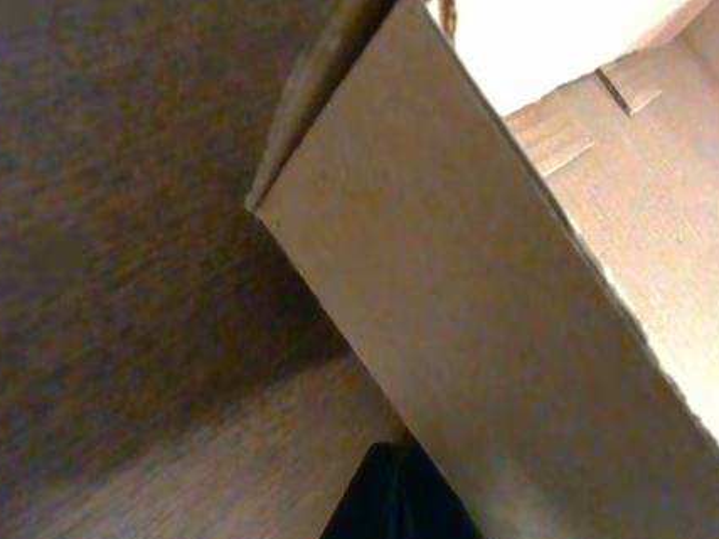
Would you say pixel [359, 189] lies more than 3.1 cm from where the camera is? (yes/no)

Yes.

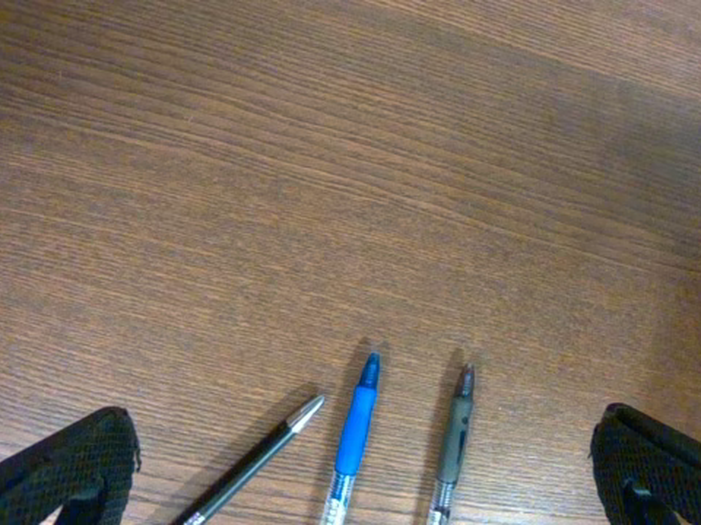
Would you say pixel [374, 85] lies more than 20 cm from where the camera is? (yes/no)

Yes.

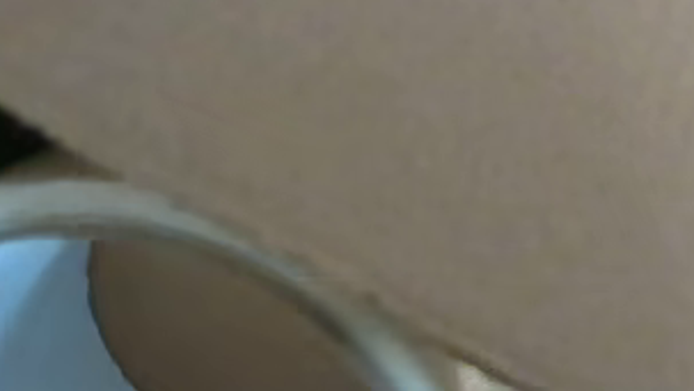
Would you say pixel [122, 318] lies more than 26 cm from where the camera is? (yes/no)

No.

